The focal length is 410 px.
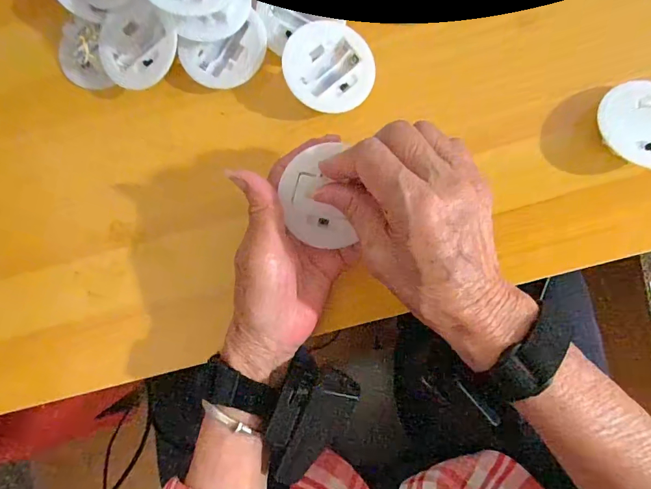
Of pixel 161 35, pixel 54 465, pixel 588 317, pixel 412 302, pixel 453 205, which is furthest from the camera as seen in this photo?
pixel 54 465

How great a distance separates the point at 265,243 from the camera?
0.241m

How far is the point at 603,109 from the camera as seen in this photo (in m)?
0.278

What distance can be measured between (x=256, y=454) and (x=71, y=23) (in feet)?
1.157

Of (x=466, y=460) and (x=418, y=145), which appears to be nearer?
(x=418, y=145)

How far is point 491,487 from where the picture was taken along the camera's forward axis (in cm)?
29.0

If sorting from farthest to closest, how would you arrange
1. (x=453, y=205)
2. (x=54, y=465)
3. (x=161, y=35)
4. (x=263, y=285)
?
1. (x=54, y=465)
2. (x=161, y=35)
3. (x=263, y=285)
4. (x=453, y=205)

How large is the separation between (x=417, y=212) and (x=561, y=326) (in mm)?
272

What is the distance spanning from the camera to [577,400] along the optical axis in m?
0.207

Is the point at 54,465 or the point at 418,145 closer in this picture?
the point at 418,145

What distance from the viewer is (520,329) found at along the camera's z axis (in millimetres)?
217

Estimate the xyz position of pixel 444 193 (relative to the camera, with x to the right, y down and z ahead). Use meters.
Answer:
(0.057, -0.024, 0.193)

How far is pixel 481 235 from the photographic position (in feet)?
0.702

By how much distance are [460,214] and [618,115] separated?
0.171m

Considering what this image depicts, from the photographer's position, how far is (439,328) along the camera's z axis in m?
0.219

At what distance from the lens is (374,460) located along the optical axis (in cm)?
30.4

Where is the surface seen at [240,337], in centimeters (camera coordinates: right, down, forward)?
(-5.3, 5.8, 25.2)

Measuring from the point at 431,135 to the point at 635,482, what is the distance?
0.201 m

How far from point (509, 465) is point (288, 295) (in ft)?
0.679

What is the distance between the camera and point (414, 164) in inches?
8.16

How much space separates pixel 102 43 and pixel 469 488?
16.68 inches

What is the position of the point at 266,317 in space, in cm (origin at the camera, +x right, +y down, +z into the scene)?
(-3.6, 4.4, 24.6)

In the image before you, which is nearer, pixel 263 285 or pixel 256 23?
pixel 263 285
